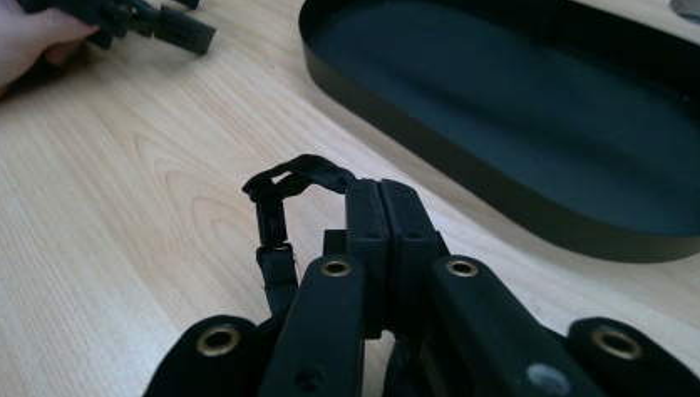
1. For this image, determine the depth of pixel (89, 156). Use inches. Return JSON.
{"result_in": 9.3}
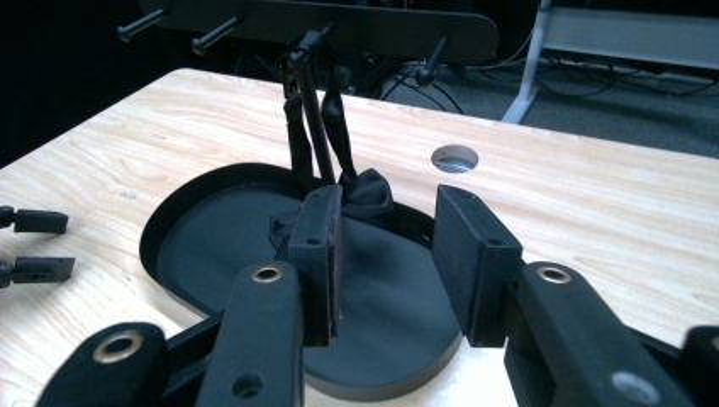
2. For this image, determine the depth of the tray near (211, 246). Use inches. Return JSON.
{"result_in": 13.6}
